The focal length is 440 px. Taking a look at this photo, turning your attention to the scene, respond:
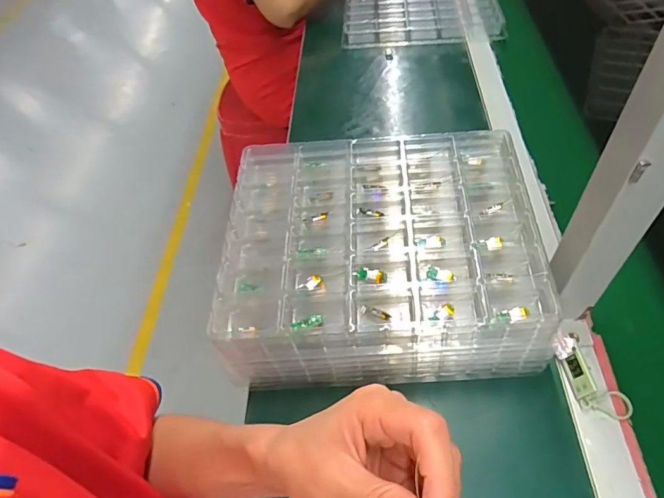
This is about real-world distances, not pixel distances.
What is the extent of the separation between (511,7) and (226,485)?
51.00 inches

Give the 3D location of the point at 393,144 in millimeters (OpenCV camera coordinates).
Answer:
(70, -115, 489)

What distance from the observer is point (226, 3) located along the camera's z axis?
881mm

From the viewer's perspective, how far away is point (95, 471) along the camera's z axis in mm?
270

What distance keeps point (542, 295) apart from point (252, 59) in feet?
2.776

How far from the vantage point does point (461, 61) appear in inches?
29.31

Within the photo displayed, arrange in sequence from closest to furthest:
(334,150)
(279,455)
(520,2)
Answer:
(279,455)
(334,150)
(520,2)

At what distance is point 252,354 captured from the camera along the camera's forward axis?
14.90 inches

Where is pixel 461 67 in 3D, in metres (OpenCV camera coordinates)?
(0.220, -0.304, 0.732)

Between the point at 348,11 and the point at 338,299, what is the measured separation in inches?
25.98

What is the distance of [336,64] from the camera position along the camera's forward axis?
79.6 cm

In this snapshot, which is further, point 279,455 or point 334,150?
point 334,150

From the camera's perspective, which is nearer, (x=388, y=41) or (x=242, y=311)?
(x=242, y=311)

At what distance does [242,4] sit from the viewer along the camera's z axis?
871 millimetres

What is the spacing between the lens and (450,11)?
80.8 centimetres

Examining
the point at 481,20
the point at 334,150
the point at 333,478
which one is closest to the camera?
the point at 333,478

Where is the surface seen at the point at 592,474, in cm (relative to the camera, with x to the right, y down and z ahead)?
(22.1, 19.0, 34.5)

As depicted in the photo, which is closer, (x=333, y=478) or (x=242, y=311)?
(x=333, y=478)

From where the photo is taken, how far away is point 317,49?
2.738ft

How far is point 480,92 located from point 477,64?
9.0cm

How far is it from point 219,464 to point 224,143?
3.500ft

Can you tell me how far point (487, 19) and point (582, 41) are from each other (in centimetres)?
47.8

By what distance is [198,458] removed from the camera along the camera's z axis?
0.318 m
